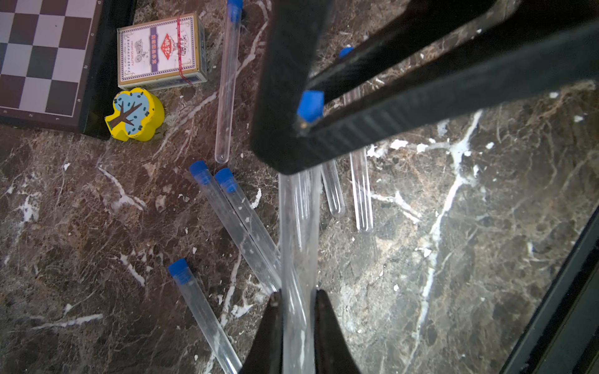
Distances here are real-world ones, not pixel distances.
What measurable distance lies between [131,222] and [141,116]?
104mm

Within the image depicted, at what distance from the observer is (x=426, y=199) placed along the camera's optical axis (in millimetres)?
189

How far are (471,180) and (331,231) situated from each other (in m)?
0.131

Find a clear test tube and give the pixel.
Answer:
[296, 226]

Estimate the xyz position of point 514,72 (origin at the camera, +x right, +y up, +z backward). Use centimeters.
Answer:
(3.7, 1.7, -3.6)

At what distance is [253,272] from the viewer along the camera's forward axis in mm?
202

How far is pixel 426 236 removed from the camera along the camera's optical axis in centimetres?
18.7

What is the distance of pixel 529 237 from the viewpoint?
178mm

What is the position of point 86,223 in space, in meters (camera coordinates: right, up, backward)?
(-0.225, -0.043, -0.226)

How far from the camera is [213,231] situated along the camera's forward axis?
0.689 ft

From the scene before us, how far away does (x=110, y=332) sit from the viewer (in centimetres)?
21.3

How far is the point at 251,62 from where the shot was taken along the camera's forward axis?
0.721ft

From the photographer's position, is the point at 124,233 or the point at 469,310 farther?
the point at 124,233

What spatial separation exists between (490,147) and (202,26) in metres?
0.302

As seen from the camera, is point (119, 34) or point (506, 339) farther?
point (119, 34)

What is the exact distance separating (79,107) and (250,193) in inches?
7.29

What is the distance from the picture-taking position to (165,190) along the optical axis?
0.719 feet

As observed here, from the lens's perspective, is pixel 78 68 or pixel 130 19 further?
pixel 130 19
